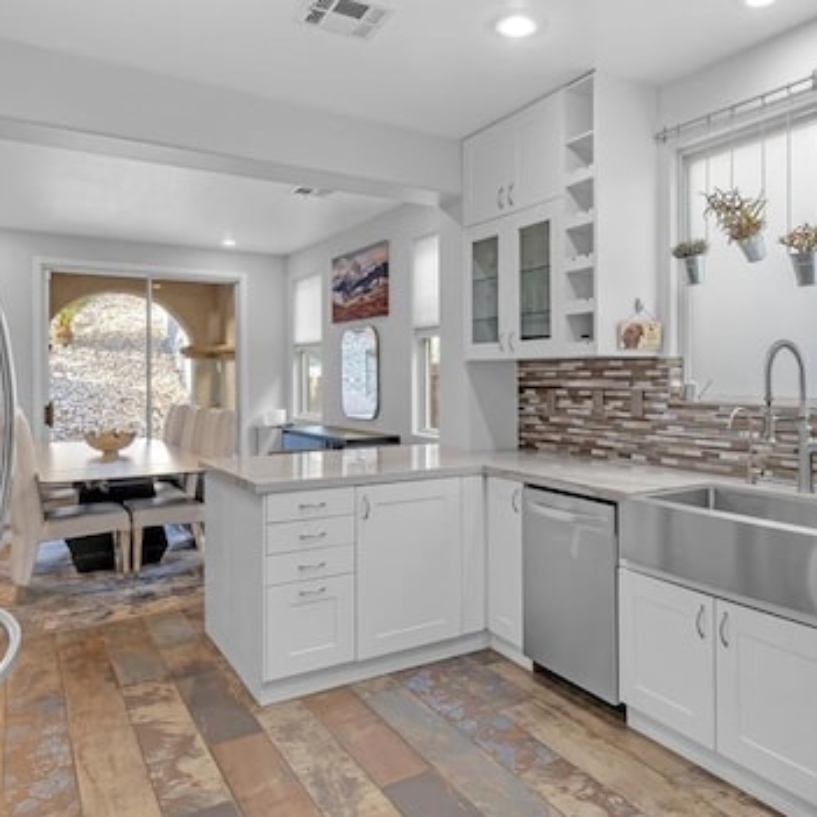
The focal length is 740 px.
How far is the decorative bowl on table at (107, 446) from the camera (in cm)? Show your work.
Endpoints: (84, 441), (136, 436)
True span: about 34.6 cm
Apparent span = sqrt((136 - 84)^2 + (441 - 436)^2) = 52 px
Distance from the camera = focal length * true span / apparent span = 740 * 34.6 / 52 = 492.4 cm
